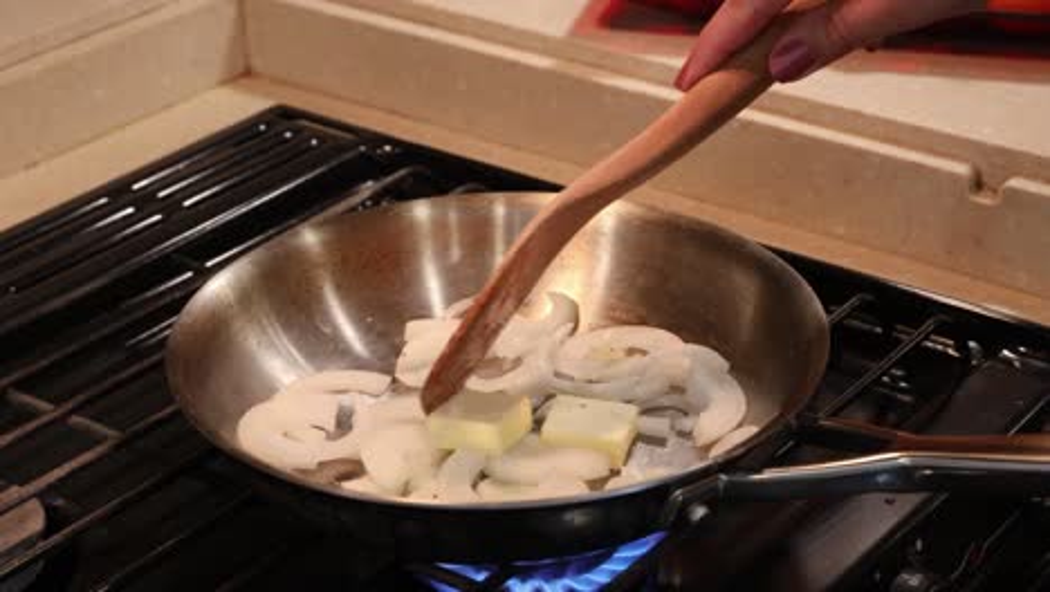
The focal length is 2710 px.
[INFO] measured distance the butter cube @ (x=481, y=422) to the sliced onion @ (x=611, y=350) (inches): 4.2
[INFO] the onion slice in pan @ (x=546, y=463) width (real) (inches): 0.7
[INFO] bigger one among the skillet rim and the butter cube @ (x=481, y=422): skillet rim
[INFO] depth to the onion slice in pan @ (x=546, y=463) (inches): 40.8
